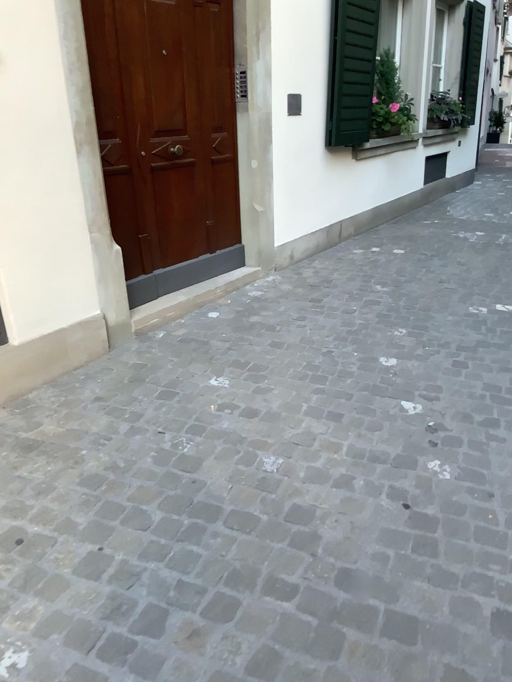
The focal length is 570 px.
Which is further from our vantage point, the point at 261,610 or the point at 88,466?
the point at 88,466

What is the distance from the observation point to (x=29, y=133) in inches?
98.0

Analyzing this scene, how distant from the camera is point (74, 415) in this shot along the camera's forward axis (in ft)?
8.10

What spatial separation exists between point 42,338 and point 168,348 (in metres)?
0.67

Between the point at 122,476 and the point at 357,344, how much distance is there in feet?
5.26

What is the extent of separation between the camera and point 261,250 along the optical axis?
14.0 ft

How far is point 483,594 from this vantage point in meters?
1.59

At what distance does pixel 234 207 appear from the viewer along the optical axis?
13.7 ft

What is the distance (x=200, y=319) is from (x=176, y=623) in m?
2.18

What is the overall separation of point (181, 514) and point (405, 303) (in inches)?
93.9

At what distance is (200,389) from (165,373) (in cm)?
25

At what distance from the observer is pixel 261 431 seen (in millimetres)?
2348

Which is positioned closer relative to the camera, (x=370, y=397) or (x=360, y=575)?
(x=360, y=575)

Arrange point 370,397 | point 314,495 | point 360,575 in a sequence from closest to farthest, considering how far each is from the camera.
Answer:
1. point 360,575
2. point 314,495
3. point 370,397

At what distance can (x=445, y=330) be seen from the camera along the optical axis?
335 centimetres

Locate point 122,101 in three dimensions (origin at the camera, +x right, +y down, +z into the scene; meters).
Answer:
(-0.74, -1.29, 3.15)

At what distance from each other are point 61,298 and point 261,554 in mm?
1657

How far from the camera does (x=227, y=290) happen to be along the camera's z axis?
13.0 ft

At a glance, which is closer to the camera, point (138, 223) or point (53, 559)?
point (53, 559)

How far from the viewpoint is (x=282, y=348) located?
3.10 meters

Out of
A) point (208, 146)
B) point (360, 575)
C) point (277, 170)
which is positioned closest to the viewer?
point (360, 575)

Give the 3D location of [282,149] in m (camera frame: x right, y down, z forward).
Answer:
(0.21, -1.38, 4.23)

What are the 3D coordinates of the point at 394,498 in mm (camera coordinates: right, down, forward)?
(486, 573, 1969)
